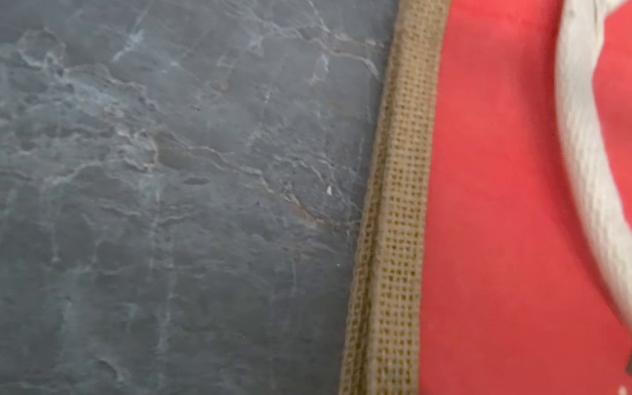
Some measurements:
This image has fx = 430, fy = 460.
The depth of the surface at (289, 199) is 0.13 m.
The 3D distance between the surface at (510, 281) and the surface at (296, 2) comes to 0.11 m.
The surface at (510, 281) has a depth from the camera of 0.12 m.
